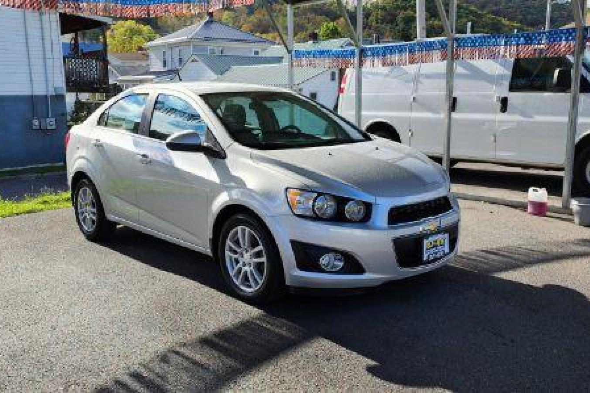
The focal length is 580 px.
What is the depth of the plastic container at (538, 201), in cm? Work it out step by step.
Edge pixels: (537, 187), (537, 215)
True size ≈ 34.8 cm
Size in pixels = 215 - 187 = 28 px
Distance = focal length * true size / size in pixels = 580 * 34.8 / 28 = 720.9 cm
